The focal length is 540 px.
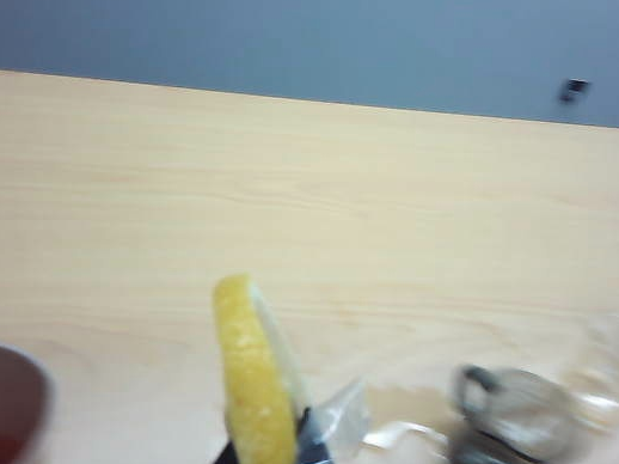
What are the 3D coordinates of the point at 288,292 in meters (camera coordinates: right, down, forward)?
(-0.016, 0.046, 0.414)

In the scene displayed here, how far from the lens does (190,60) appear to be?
3.667 feet

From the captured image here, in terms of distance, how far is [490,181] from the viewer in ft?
1.981

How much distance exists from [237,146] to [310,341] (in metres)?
0.250

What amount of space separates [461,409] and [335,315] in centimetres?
12.5

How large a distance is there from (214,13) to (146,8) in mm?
129

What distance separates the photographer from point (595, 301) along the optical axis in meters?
0.478

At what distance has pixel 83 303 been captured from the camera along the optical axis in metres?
0.369

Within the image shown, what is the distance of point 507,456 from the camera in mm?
282

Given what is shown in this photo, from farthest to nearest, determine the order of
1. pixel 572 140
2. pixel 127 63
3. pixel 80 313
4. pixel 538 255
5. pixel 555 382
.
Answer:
pixel 127 63, pixel 572 140, pixel 538 255, pixel 555 382, pixel 80 313

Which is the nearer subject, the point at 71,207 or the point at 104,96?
the point at 71,207

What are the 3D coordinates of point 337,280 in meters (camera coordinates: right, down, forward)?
(0.023, 0.039, 0.434)

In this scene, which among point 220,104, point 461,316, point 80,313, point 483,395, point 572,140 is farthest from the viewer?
point 572,140

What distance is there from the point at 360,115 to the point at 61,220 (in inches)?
14.79

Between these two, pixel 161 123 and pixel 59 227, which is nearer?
pixel 59 227

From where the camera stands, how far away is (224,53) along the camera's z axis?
1.136 metres

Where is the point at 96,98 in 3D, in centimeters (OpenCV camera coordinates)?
(-22.2, -13.9, 57.2)

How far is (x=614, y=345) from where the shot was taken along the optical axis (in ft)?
1.448

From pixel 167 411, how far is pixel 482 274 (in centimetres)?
28.8

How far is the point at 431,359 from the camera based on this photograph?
0.391 meters

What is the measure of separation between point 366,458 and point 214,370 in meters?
0.107

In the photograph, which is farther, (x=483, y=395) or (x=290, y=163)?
(x=290, y=163)

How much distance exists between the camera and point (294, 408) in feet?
0.284
